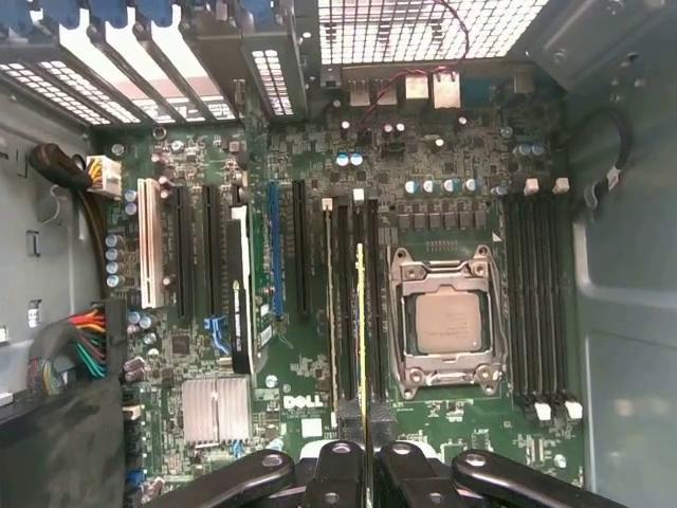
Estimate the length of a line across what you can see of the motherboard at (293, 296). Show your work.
Physical span ≈ 30.5 cm
Edges: (127, 301), (572, 289)
Span in pixels = √((572 - 127)² + (301 - 289)²) = 445 px
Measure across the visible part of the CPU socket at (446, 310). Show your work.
Physical span ≈ 8.4 cm
Edges: (445, 260), (448, 384)
Span in pixels = √((448 - 445)² + (384 - 260)²) = 124 px
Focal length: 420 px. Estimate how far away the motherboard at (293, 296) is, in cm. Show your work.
Distance = focal length × physical span / span in pixels = 420 × 30.5 / 445 = 28.8 cm
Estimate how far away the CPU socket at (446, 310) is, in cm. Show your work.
Distance = focal length × physical span / span in pixels = 420 × 8.4 / 124 = 28.5 cm
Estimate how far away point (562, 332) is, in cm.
28.5
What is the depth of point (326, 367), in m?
0.29
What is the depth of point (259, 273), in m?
0.23
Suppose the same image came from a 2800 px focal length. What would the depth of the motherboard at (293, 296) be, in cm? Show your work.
Distance = focal length × physical span / span in pixels = 2800 × 30.5 / 445 = 191.9 cm
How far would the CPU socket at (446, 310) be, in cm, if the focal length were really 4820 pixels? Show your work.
Distance = focal length × physical span / span in pixels = 4820 × 8.4 / 124 = 326.5 cm
